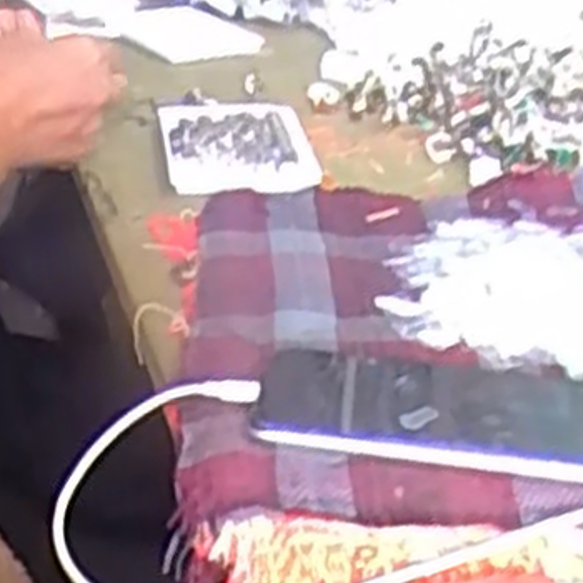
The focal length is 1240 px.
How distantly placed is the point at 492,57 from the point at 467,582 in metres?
0.540

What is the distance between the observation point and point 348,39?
3.381ft

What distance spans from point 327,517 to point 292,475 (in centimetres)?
2.5

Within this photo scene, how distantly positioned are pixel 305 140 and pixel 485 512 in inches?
16.46

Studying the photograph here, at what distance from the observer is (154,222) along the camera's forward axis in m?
0.719

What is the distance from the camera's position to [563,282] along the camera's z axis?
0.631m

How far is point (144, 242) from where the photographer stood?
2.287 feet

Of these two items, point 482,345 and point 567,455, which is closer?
point 567,455

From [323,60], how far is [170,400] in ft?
1.599

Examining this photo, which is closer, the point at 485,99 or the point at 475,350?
the point at 475,350

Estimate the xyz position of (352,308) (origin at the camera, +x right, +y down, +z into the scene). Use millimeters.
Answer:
(29, 9, 605)

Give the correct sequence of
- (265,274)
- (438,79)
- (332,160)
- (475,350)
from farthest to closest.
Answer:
(438,79) > (332,160) > (265,274) > (475,350)

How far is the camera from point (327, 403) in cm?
51.2

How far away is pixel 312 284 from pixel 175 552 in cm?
18.9

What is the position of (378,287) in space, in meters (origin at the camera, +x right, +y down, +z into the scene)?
(0.044, -0.002, 0.624)

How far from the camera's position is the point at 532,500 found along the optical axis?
18.53 inches

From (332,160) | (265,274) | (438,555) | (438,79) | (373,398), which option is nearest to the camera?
(438,555)

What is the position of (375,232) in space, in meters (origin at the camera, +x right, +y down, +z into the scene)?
(0.046, -0.032, 0.686)

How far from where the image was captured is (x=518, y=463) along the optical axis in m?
0.482

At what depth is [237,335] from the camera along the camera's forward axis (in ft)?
1.883

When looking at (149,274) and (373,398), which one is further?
(149,274)

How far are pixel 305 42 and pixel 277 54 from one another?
0.026m

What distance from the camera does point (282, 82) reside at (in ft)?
3.115
